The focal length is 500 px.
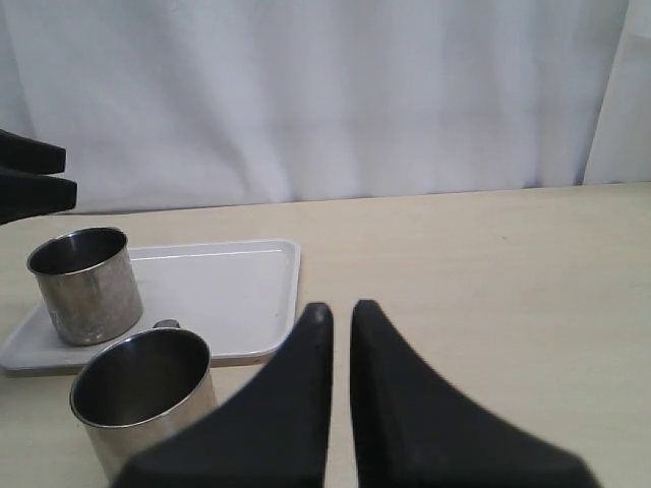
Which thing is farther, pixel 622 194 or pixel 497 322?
pixel 622 194

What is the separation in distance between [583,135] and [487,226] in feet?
0.641

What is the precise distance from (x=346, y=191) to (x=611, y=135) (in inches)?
14.43

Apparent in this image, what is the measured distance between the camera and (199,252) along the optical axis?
615 mm

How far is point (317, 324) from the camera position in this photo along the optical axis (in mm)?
101

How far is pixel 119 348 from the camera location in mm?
345

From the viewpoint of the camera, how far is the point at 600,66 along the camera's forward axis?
63.7cm

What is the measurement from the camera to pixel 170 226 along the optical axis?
0.697 meters

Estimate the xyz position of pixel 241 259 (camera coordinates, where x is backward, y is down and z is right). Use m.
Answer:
(-0.598, 0.043, -0.099)

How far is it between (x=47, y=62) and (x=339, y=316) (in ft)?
1.619

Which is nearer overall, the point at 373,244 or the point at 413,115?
the point at 373,244

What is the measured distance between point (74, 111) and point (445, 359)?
0.565 meters

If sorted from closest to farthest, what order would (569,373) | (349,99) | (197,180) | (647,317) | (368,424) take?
(368,424) → (569,373) → (647,317) → (349,99) → (197,180)

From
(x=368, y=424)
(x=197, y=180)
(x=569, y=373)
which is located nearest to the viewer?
(x=368, y=424)

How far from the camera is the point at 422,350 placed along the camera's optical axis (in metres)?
0.439

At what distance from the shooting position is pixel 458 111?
668mm

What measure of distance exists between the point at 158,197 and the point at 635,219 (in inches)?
25.23

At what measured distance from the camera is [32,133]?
690 mm

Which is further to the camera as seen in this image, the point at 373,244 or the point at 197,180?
the point at 197,180

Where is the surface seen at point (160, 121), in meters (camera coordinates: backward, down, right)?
(-0.679, -0.138, -0.222)

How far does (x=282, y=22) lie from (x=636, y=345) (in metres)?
0.504

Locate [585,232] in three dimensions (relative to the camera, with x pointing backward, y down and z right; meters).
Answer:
(-0.607, 0.010, 0.313)

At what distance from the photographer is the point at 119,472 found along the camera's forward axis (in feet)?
0.976
